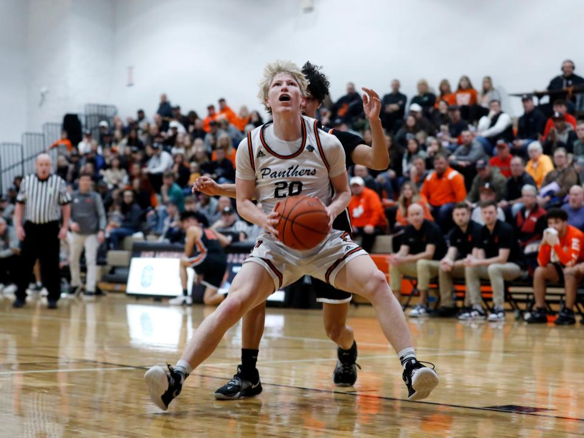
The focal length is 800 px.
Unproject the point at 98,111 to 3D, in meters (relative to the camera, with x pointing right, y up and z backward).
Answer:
(-6.15, 3.43, -25.45)

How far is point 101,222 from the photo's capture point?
13.9 metres

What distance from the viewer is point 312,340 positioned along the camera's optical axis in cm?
712

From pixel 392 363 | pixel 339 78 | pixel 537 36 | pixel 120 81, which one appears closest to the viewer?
pixel 392 363

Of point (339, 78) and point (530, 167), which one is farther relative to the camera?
point (339, 78)

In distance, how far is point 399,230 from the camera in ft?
40.8

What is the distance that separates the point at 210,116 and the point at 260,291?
58.6ft

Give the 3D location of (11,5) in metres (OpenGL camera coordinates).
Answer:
(-9.06, 6.91, -25.94)

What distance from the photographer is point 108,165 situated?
21.1 metres

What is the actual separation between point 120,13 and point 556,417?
24.7 metres

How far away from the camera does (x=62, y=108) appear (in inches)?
1000

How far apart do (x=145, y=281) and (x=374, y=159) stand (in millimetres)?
10699

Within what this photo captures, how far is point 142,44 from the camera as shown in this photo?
2530 centimetres

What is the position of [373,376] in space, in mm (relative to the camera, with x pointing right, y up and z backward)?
(484, -940, -4777)

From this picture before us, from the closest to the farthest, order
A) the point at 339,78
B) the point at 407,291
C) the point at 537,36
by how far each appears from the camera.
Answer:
1. the point at 407,291
2. the point at 537,36
3. the point at 339,78

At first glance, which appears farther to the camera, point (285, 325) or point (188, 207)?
point (188, 207)

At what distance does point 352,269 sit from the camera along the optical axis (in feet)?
12.2

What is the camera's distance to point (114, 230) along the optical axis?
16.9m

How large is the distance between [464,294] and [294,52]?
11471mm

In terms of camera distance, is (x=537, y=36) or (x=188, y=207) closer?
(x=188, y=207)

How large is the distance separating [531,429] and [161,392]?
147 cm

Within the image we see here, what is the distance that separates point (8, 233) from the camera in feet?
51.2

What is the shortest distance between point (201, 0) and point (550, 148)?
13801 mm
